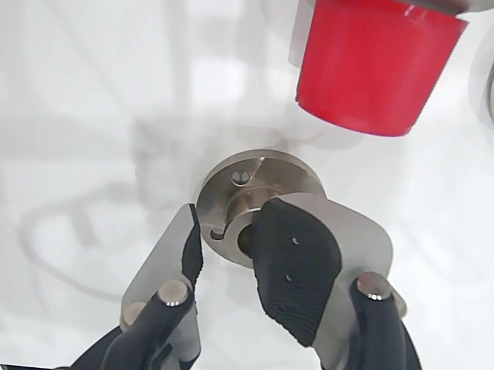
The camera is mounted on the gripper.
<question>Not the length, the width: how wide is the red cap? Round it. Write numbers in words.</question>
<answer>three centimetres</answer>
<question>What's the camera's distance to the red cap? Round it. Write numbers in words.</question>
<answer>seven centimetres</answer>
